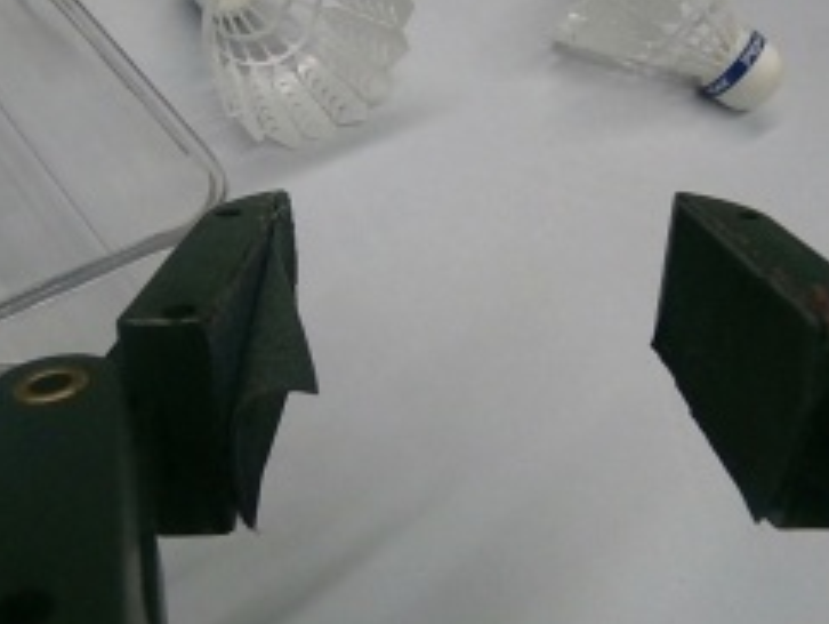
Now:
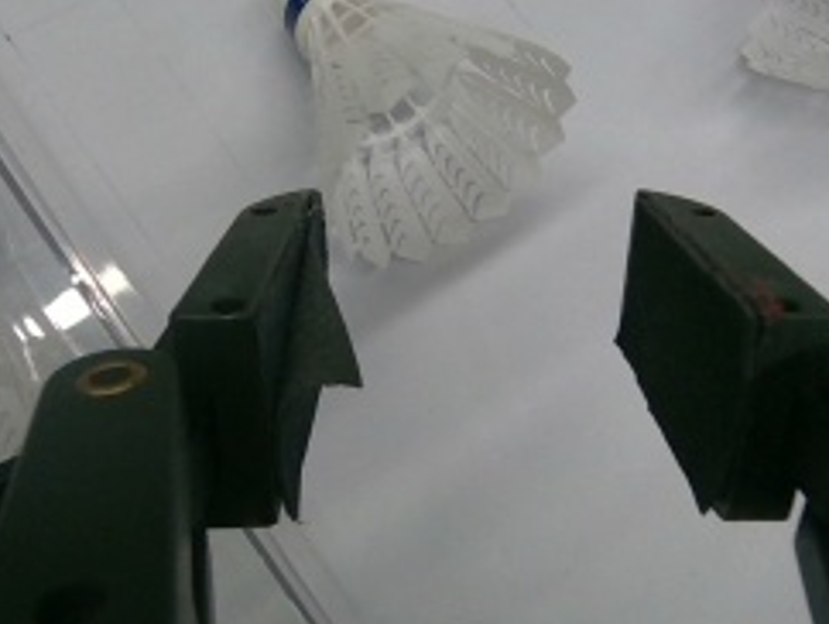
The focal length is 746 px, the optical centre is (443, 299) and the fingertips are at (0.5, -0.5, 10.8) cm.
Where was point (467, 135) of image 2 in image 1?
[332, 61]
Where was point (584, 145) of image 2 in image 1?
[432, 84]
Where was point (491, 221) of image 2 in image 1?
[352, 124]
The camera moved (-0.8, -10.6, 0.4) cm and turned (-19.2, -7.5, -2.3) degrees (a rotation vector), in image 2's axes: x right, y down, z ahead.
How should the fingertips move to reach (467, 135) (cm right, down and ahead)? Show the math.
Match in image 1: (332, 61)
Lens distortion: small
Corrected for the turn = (332, 61) rotated by (19.2, 7.5, 2.3) degrees = (437, -260)
Shift in y = -260 - 135 = -395 px
Pixels from centre = -260 - 299 = -559 px
Depth = (focal length * move down - pixels from centre * move ahead) / shift = (746 * (-10.6) - (-559) * 0.4) / (-395) = (-7907.6 - (-223.6)) / (-395) = -7684 / (-395) = 19.5 cm
Right of the camera = (x - centre x) * depth / focal length = (467 - 443) * 19.5 / 746 = 0.6 cm
Down from the camera = (y - centre y) * depth / focal length = (135 - 299) * 19.5 / 746 = -4.3 cm
From the fingertips = (right, down, depth) - fingertips = (0.6, -4.3, 19.5) - (0.5, -0.5, 10.8) = (0.1, -3.8, 8.7) cm
Is that point where the fingertips would close? no
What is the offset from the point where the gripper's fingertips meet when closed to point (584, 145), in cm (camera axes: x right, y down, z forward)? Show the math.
Match in image 1: (432, 84)
Lens distortion: small
Corrected for the turn = (432, 84) rotated by (19.2, 7.5, 2.3) degrees = (554, -231)
Shift in y = -231 - 145 = -376 px
Pixels from centre = -231 - 299 = -530 px
Depth = (focal length * move down - pixels from centre * move ahead) / shift = (746 * (-10.6) - (-530) * 0.4) / (-376) = (-7907.6 - (-212)) / (-376) = -7695.6 / (-376) = 20.5 cm
Right of the camera = (x - centre x) * depth / focal length = (584 - 443) * 20.5 / 746 = 3.9 cm
Down from the camera = (y - centre y) * depth / focal length = (145 - 299) * 20.5 / 746 = -4.2 cm
From the fingertips = (right, down, depth) - fingertips = (3.9, -4.2, 20.5) - (0.5, -0.5, 10.8) = (3.4, -3.7, 9.7) cm
Is that point where the fingertips would close? no
